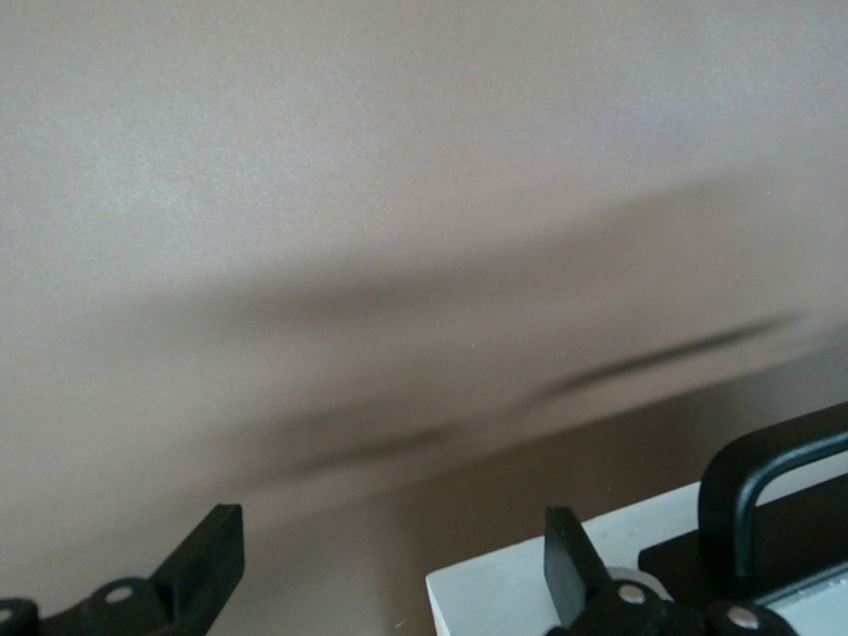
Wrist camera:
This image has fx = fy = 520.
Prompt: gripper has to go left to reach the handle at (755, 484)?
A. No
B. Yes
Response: A

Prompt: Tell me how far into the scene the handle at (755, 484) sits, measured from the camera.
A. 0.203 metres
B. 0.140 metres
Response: B

